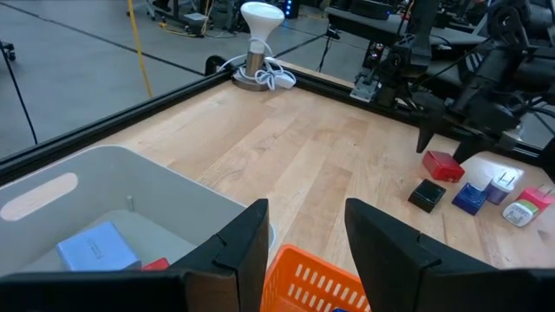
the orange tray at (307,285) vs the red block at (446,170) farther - the red block
